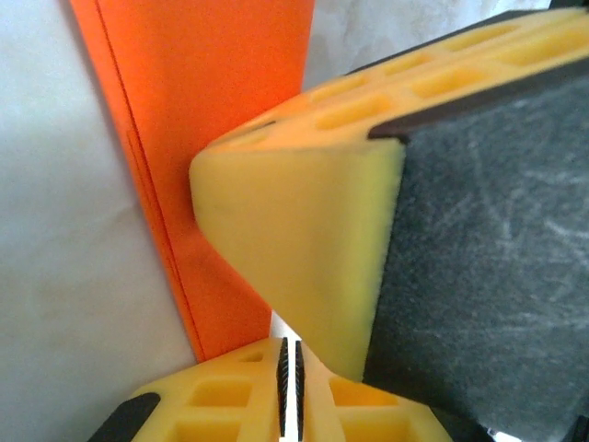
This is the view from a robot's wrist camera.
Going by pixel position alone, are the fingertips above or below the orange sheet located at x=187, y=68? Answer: The fingertips appear below the orange sheet located at x=187, y=68 in the image.
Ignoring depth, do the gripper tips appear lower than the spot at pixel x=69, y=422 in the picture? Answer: No.
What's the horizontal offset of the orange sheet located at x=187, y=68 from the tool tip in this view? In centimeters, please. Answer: Roughly 1.8 centimeters to the left.
